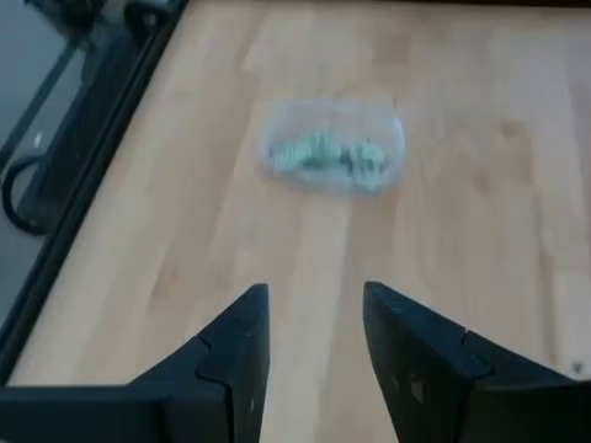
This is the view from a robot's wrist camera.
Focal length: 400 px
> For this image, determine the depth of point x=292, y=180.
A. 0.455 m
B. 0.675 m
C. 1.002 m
A
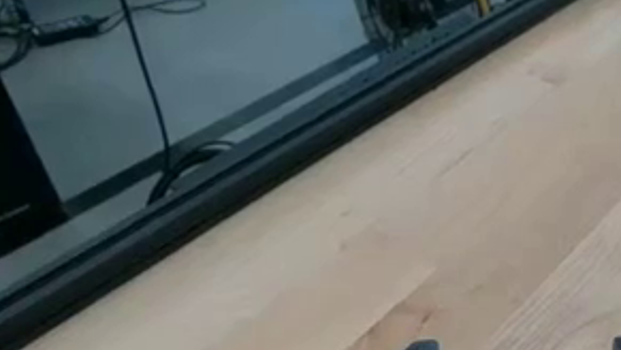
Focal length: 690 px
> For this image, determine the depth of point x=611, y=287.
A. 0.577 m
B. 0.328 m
B
